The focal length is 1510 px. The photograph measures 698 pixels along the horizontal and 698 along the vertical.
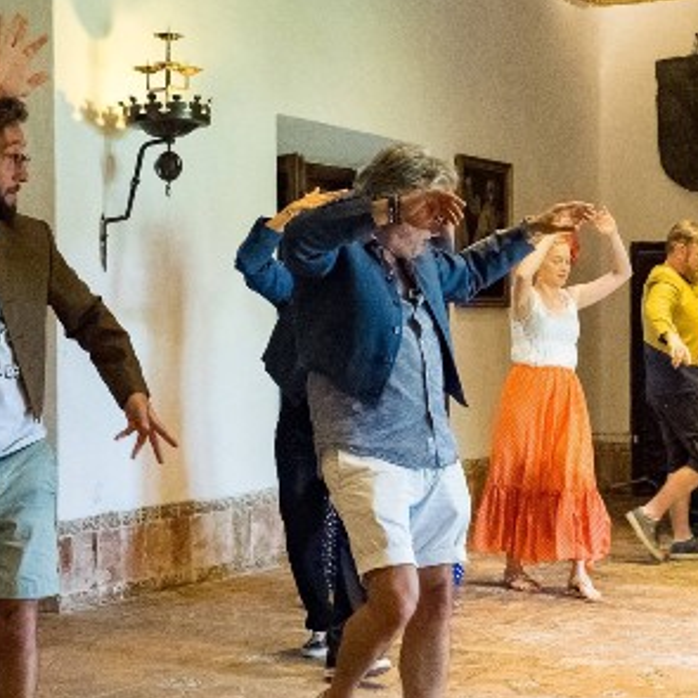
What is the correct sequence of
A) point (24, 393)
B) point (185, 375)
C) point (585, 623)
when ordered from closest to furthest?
point (24, 393) < point (585, 623) < point (185, 375)

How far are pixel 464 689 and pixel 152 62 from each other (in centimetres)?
358

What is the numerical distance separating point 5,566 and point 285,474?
1915mm

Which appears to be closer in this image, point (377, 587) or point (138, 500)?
point (377, 587)

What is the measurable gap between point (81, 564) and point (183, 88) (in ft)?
7.36

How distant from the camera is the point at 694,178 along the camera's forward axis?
1152cm

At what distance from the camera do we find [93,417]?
7.00 m

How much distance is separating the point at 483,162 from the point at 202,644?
5.11 meters

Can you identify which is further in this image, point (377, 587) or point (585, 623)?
point (585, 623)

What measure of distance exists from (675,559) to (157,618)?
120 inches

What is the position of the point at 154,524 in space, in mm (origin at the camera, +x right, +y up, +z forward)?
(-938, -848, 7296)

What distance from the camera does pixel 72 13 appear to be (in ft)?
22.7

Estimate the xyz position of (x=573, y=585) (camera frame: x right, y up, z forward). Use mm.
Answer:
(1059, -1114, 7055)

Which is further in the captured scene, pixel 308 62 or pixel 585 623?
pixel 308 62

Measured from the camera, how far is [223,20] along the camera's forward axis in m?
7.76

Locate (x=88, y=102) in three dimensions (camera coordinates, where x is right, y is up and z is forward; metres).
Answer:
(-1.19, 1.12, 6.99)

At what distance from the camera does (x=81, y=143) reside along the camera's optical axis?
6.96 metres

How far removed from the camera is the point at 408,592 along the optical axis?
3.59m

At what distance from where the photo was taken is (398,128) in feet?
30.4

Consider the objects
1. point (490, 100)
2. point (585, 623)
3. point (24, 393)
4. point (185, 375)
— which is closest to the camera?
point (24, 393)

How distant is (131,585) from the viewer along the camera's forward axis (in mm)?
7138

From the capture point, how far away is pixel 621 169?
11877 millimetres

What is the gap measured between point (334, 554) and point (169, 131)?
2.59 metres
